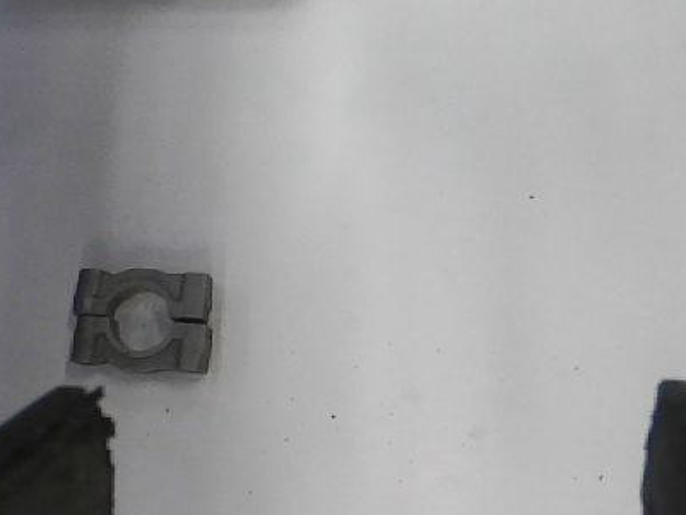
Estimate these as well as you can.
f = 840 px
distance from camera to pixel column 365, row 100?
Looks like 36.3 centimetres.
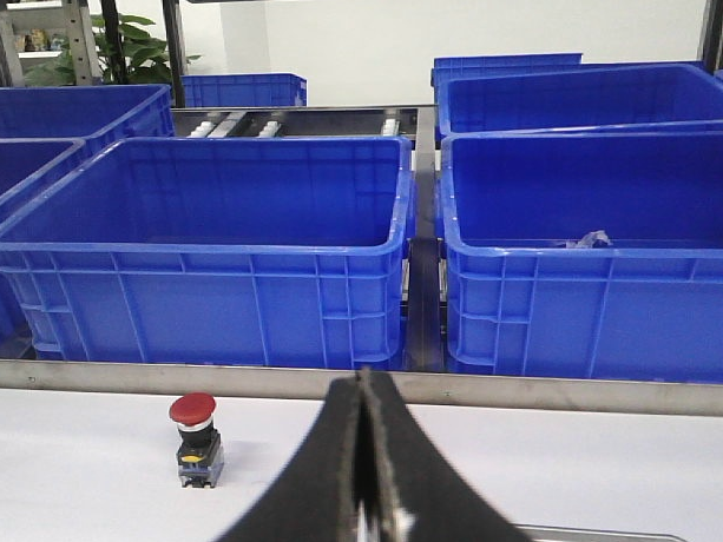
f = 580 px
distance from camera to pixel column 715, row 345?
Looks like 55.1 centimetres.
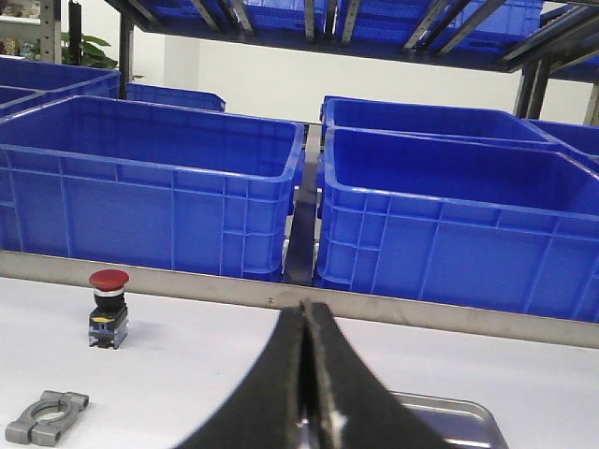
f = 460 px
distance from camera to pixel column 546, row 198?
Looks like 82.2 centimetres.
